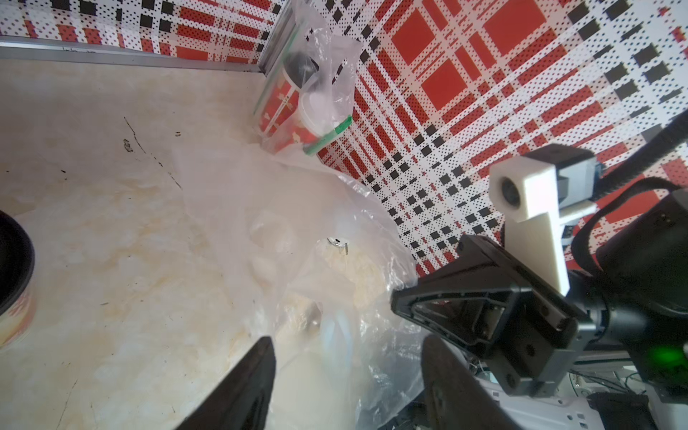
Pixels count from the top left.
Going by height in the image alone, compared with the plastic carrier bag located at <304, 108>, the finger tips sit lower.
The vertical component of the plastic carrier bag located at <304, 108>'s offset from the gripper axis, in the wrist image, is 0.049 m up.
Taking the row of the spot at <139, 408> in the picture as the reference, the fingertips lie above it.
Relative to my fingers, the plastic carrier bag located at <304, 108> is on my left.
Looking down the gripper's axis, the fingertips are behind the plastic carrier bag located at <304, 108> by 0.391 m.
